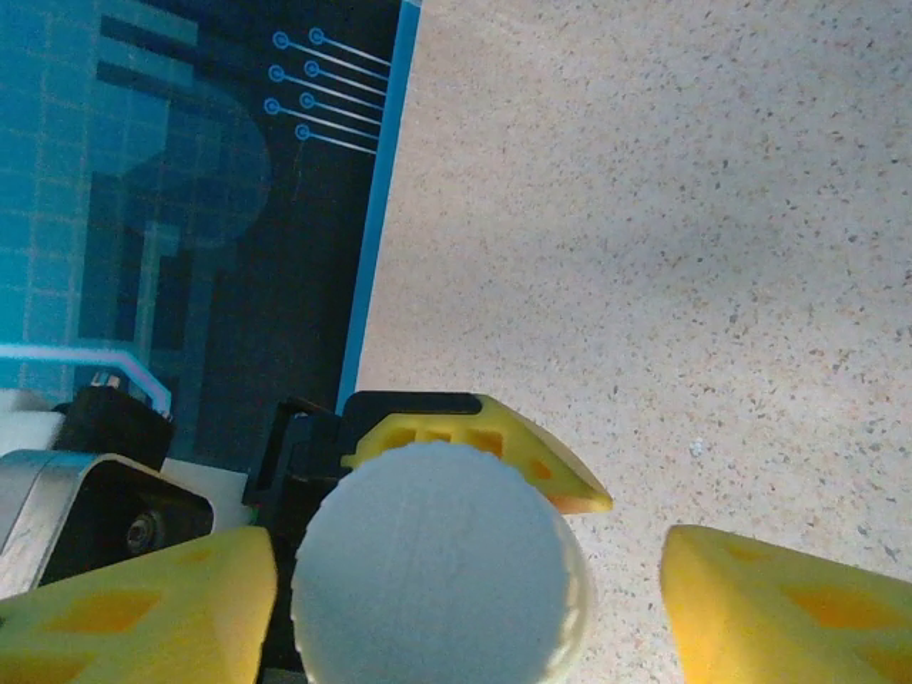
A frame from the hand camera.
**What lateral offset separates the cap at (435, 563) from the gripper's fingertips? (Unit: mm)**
5 mm left

